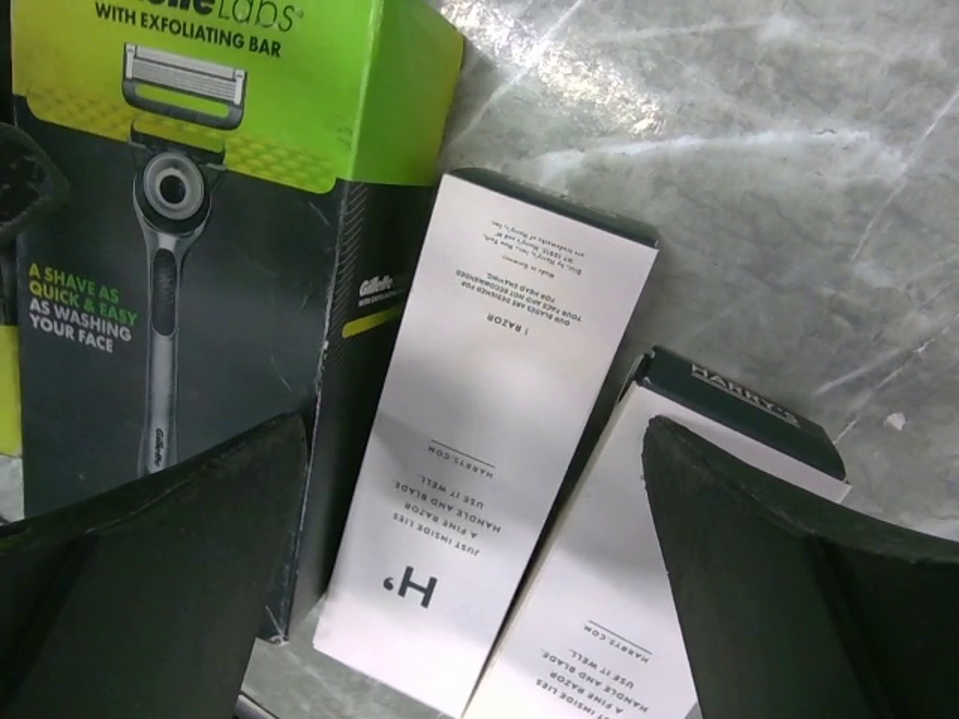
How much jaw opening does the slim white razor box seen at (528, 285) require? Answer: 5.5 cm
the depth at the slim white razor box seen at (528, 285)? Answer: 14.7 cm
